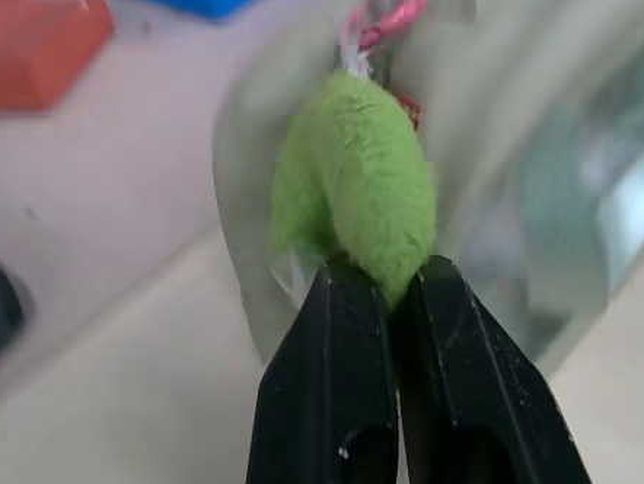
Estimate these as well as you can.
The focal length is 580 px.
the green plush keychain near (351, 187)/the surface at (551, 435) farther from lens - The green plush keychain near (351, 187)
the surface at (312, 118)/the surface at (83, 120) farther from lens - The surface at (83, 120)
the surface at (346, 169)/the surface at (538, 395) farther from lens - The surface at (346, 169)
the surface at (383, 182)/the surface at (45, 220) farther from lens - The surface at (45, 220)
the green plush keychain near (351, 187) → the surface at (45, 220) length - 297 millimeters
